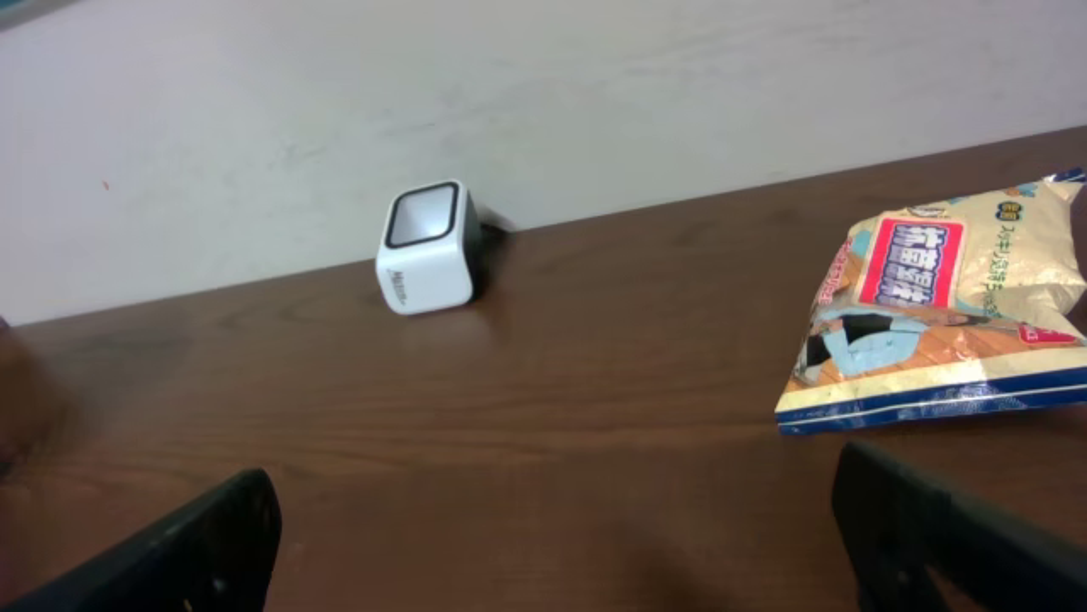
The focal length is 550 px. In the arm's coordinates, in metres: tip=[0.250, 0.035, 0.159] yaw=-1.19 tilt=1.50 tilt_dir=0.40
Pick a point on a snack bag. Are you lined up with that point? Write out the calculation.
Snack bag: at (943, 298)
Going straight down, the gripper lands: below the picture
Error right in the picture: about 0.200 m
Error up in the picture: about 0.207 m
Picture right, in the arm's axes = (cos(yaw), sin(yaw)) = (cos(-1.19), sin(-1.19)) = (0.372, -0.928)
Picture up, in the arm's axes = (-sin(yaw), cos(yaw)) = (0.928, 0.372)
Move = error right * picture right + error up * picture up = 0.200 * (0.372, -0.928) + 0.207 * (0.928, 0.372) = (0.266, -0.109) m
Target = tip + move = (0.250, 0.035) + (0.266, -0.109) = (0.516, -0.074) m
Distance to move = sqrt(0.266^2 + (-0.109)^2) = 0.287 m
Lined up (within 0.02 m)? 0.287 >= 0.02, so no
